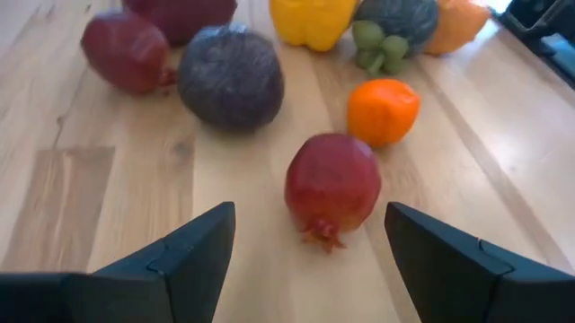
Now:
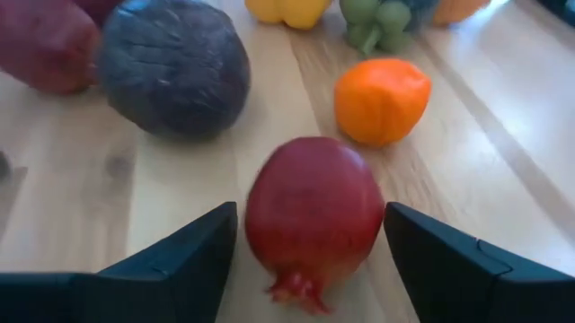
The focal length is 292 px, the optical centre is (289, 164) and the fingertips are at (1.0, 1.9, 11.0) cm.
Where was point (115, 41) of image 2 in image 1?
[195, 59]
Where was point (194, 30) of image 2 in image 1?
[251, 54]
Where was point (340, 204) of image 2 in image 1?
[352, 179]
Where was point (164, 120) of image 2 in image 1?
[226, 117]
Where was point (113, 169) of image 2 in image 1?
[178, 151]
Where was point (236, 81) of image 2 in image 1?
[276, 91]
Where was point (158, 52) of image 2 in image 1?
[225, 68]
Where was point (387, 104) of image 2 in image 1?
[387, 114]
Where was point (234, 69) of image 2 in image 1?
[275, 82]
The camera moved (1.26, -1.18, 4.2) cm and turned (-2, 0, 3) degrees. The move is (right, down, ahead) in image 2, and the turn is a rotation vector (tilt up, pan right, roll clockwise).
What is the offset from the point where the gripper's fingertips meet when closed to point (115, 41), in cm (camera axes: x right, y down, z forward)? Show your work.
In image 1: (195, 59)
Lens distortion: small
Corrected for the turn = (195, 59) rotated by (2, 0, -3) degrees = (188, 53)
Shift in x = 188 - 115 = 73 px
Pixels from centre = 188 - 289 = -101 px
Depth = (focal length · move right - pixels from centre · move ahead) / shift = (292 · 1.26 - (-101) · 4.2) / 73 = (367.92 - (-424.2)) / 73 = 792.12 / 73 = 10.9 cm
Right of the camera = (x - centre x) · depth / focal length = (115 - 289) · 10.9 / 292 = -6.5 cm
Down from the camera = (y - centre y) · depth / focal length = (41 - 164) · 10.9 / 292 = -4.6 cm
From the fingertips = (right, down, depth) - fingertips = (-6.5, -4.6, 10.9) - (1.0, 1.9, 11.0) = (-7.5, -6.5, -0.1) cm
Between the fingers? no
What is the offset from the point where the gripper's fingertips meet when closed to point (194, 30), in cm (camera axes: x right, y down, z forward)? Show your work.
In image 1: (251, 54)
Lens distortion: small
Corrected for the turn = (251, 54) rotated by (2, 0, -3) degrees = (244, 44)
Shift in x = 244 - 194 = 50 px
Pixels from centre = 244 - 289 = -45 px
Depth = (focal length · move right - pixels from centre · move ahead) / shift = (292 · 1.26 - (-45) · 4.2) / 50 = (367.92 - (-189)) / 50 = 556.92 / 50 = 11.1 cm
Right of the camera = (x - centre x) · depth / focal length = (194 - 289) · 11.1 / 292 = -3.6 cm
Down from the camera = (y - centre y) · depth / focal length = (30 - 164) · 11.1 / 292 = -5.1 cm
From the fingertips = (right, down, depth) - fingertips = (-3.6, -5.1, 11.1) - (1.0, 1.9, 11.0) = (-4.6, -7.0, 0.1) cm
Between the fingers? no
